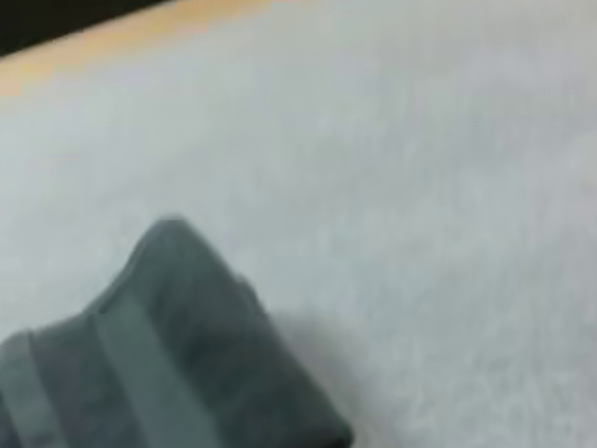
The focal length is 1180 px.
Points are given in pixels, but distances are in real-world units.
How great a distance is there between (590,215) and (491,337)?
7.9cm

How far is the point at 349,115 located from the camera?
0.60m

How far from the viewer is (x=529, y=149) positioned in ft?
1.81

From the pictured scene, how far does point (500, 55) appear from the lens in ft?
1.99

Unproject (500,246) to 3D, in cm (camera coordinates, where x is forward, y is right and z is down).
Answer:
(51.3, 8.8, 1.0)

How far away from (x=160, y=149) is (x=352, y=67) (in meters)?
0.11

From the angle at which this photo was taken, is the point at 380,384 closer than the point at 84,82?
Yes

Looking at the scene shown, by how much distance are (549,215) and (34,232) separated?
0.823ft

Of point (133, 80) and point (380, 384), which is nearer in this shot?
point (380, 384)

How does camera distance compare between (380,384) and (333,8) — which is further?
(333,8)

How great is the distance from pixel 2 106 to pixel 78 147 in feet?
0.22

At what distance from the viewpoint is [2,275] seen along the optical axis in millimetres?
577

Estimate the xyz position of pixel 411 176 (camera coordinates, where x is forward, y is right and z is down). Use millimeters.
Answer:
(559, 53, -22)

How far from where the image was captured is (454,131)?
1.883 ft

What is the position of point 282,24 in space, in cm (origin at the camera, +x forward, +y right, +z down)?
(66.9, -0.8, -10.9)

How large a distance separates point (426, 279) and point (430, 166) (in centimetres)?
7.2

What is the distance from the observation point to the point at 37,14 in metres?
0.94

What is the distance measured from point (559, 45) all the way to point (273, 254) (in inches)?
7.25

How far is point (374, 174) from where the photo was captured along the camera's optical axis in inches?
22.29

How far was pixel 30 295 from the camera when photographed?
56.4 cm

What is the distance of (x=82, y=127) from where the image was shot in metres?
0.64
